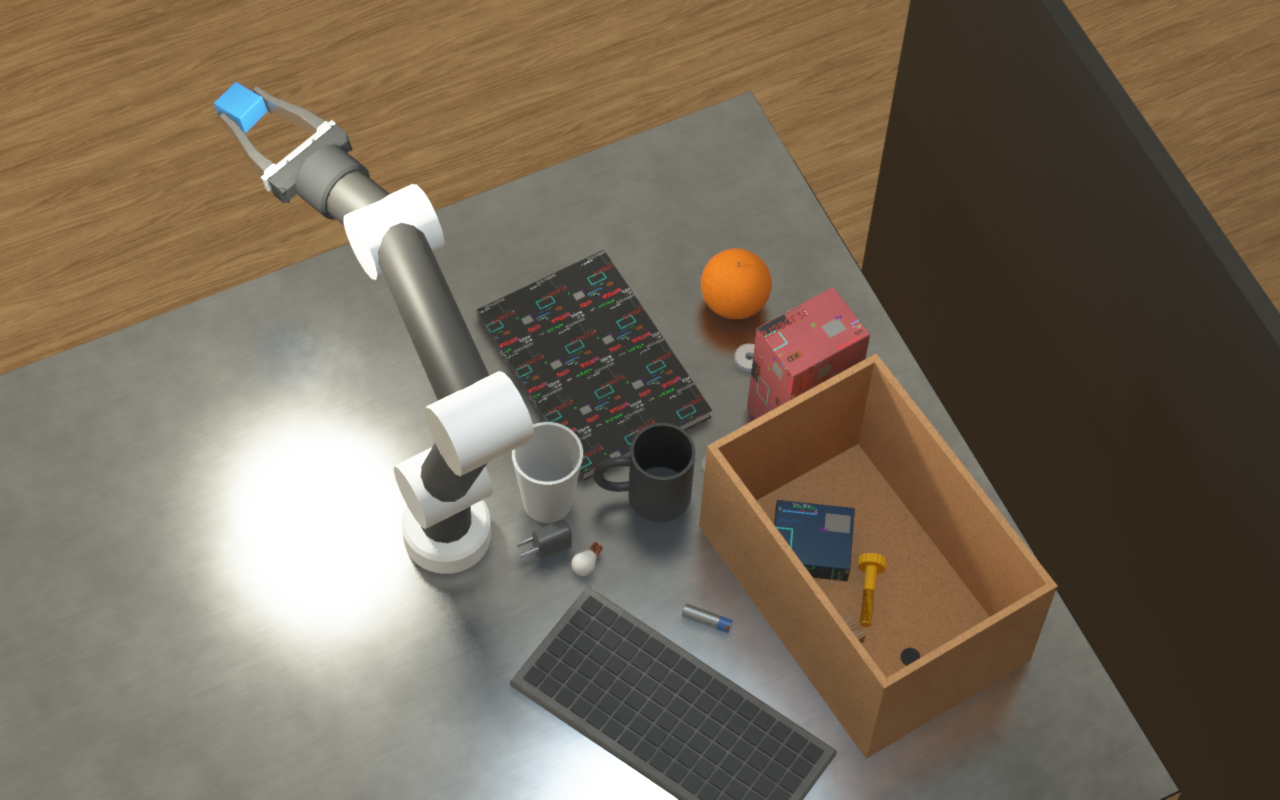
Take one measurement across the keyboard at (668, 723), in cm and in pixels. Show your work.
Actual size ~ 12.9 cm
Edge pixels: (637, 771), (707, 665)
Size in the image = sqrt((707 - 637)**2 + (771 - 665)**2) = 127 px
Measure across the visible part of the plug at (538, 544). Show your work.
Actual size ~ 5.9 cm
Edge pixels: (519, 553), (570, 531)
Size in the image = sqrt((570 - 519)**2 + (553 - 531)**2) = 56 px
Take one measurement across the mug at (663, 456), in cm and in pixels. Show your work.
Actual size ~ 9.3 cm
Edge pixels: (630, 503), (682, 430)
Size in the image = sqrt((682 - 630)**2 + (503 - 430)**2) = 90 px
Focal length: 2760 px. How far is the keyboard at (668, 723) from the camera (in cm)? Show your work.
Distance from the camera = focal length * actual size / size in the image = 2760 * 12.9 / 127 = 280.3 cm
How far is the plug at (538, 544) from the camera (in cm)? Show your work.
Distance from the camera = focal length * actual size / size in the image = 2760 * 5.9 / 56 = 290.8 cm
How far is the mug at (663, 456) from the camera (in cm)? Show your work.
Distance from the camera = focal length * actual size / size in the image = 2760 * 9.3 / 90 = 285.2 cm
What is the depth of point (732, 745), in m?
2.684
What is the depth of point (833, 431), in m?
2.803
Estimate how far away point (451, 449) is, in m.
2.426
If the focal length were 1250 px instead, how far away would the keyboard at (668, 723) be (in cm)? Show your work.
Distance from the camera = focal length * actual size / size in the image = 1250 * 12.9 / 127 = 127.0 cm
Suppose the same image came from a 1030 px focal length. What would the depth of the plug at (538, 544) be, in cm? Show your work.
Distance from the camera = focal length * actual size / size in the image = 1030 * 5.9 / 56 = 108.5 cm
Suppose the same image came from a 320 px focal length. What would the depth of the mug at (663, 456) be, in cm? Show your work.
Distance from the camera = focal length * actual size / size in the image = 320 * 9.3 / 90 = 33.1 cm
